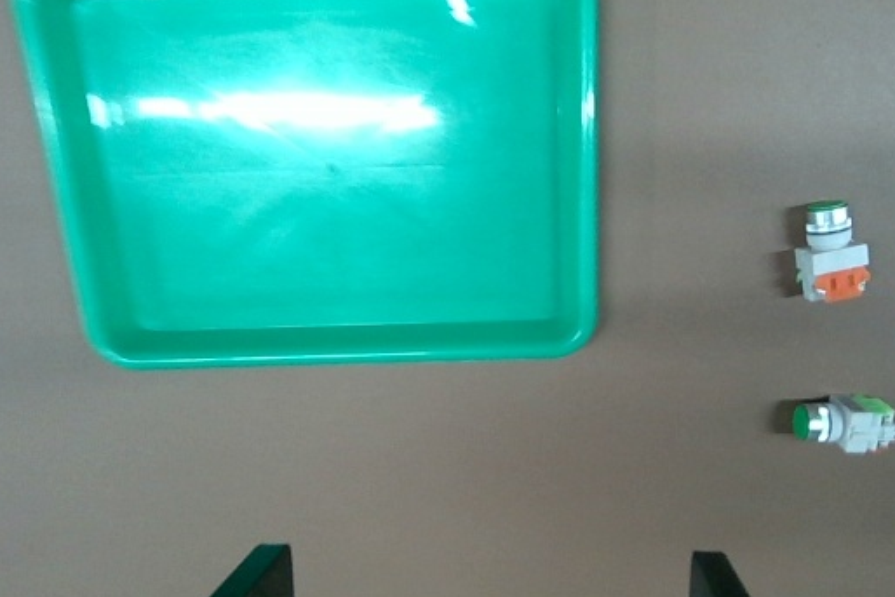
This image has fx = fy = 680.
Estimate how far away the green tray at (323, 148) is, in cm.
41.9
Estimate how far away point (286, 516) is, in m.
0.51
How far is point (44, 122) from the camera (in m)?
0.41
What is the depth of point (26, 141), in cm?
42.5
